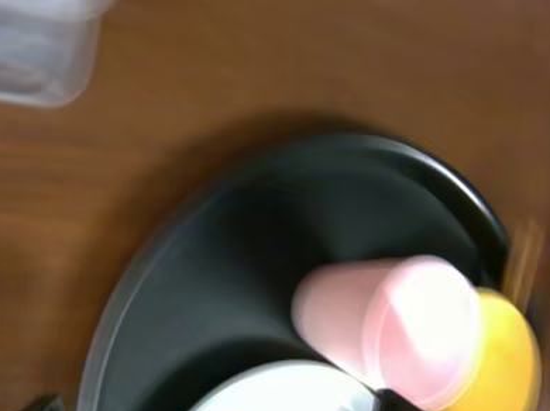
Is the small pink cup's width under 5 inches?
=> Yes
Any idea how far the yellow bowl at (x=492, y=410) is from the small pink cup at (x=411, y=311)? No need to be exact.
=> Approximately 5 inches
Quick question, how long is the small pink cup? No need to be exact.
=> Approximately 4 inches
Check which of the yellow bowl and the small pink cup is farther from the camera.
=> The yellow bowl
